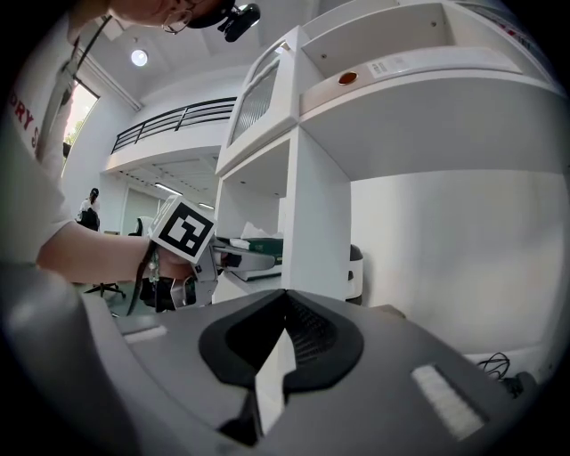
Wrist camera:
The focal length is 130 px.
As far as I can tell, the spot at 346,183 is 289 mm from the camera.
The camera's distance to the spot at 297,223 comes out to 159 mm.
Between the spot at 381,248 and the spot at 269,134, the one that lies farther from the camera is the spot at 381,248.
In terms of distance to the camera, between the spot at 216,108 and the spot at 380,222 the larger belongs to the spot at 216,108.
